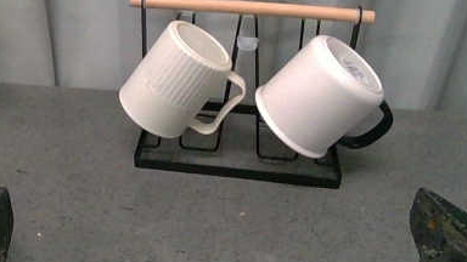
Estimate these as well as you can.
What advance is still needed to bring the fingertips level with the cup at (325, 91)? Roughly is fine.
30 centimeters
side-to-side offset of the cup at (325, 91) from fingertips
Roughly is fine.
14 centimeters to the right
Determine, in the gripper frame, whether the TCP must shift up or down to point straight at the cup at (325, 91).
down
